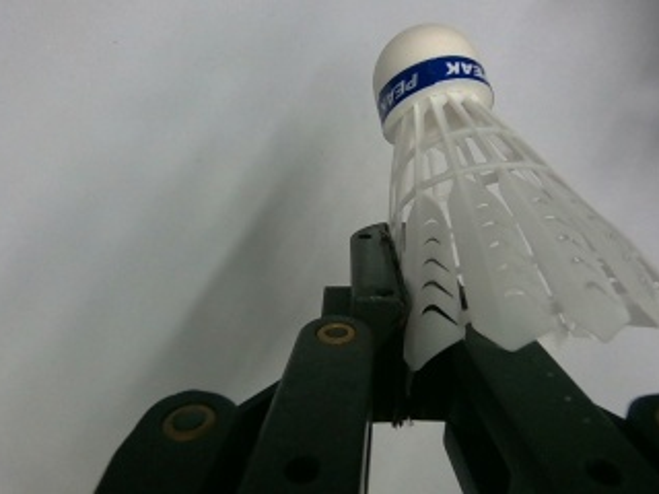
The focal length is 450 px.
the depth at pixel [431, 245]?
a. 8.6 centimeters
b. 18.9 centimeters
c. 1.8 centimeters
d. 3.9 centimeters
a
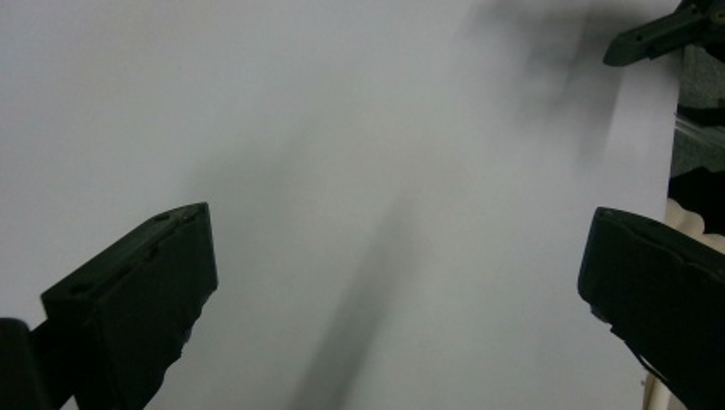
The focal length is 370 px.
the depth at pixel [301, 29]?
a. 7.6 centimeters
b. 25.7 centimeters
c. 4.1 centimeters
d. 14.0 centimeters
b
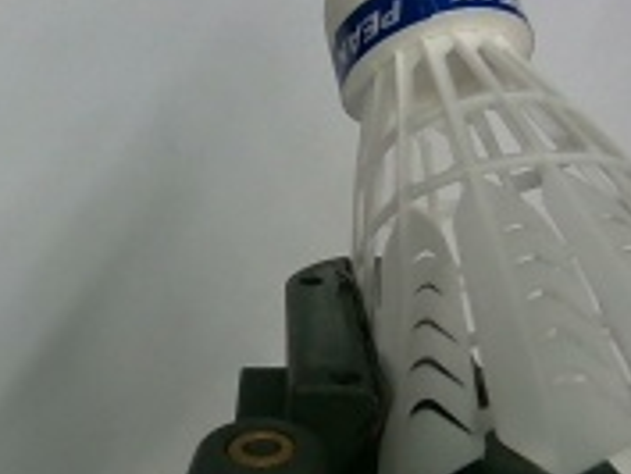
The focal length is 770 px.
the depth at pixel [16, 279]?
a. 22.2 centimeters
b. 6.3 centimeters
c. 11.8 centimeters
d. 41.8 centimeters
a
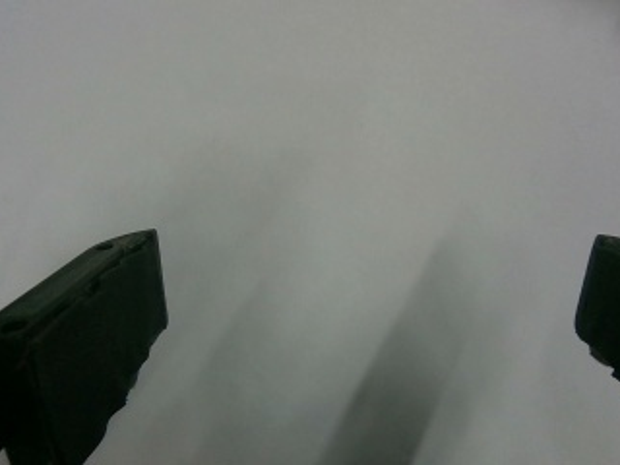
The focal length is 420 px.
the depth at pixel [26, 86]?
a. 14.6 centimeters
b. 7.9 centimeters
a
